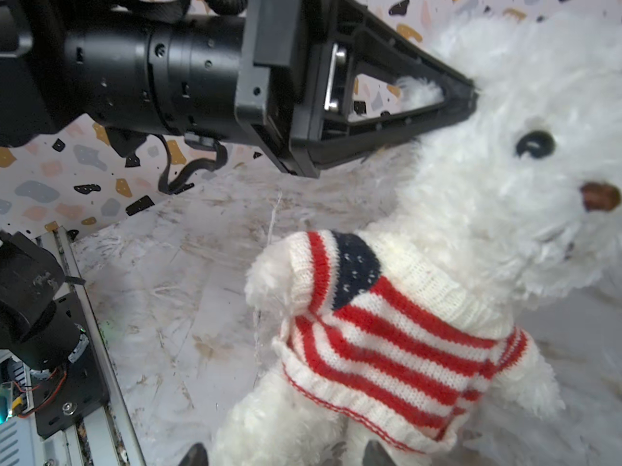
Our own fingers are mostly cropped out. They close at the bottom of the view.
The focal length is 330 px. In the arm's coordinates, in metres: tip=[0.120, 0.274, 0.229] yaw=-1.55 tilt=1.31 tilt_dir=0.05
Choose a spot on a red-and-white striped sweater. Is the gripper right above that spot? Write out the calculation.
Red-and-white striped sweater: at (394, 348)
Spot straight below the gripper: below the picture
Gap right in the picture ≈ 0.053 m
Gap up in the picture ≈ 0.065 m
Picture right, in the arm's axes = (cos(yaw), sin(yaw)) = (cos(-1.55), sin(-1.55)) = (0.021, -1.000)
Picture up, in the arm's axes = (-sin(yaw), cos(yaw)) = (1.000, 0.021)
Move = gap right × picture right + gap up × picture up = 0.053 × (0.021, -1.000) + 0.065 × (1.000, 0.021) = (0.066, -0.052) m
Goal = tip + move = (0.120, 0.274) + (0.066, -0.052) = (0.186, 0.222) m
Distance to move = √(0.066² + (-0.052)²) = 0.084 m
Lined up (within 0.02 m)? 0.084 ≥ 0.02, so no
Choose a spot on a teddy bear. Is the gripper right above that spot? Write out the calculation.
Teddy bear: at (525, 188)
Spot straight below the gripper: below the picture
Gap right in the picture ≈ 0.106 m
Gap up in the picture ≈ 0.086 m
Picture right, in the arm's axes = (cos(yaw), sin(yaw)) = (cos(-1.55), sin(-1.55)) = (0.021, -1.000)
Picture up, in the arm's axes = (-sin(yaw), cos(yaw)) = (1.000, 0.021)
Move = gap right × picture right + gap up × picture up = 0.106 × (0.021, -1.000) + 0.086 × (1.000, 0.021) = (0.088, -0.104) m
Goal = tip + move = (0.120, 0.274) + (0.088, -0.104) = (0.208, 0.170) m
Distance to move = √(0.088² + (-0.104)²) = 0.136 m
Lined up (within 0.02 m)? 0.136 ≥ 0.02, so no
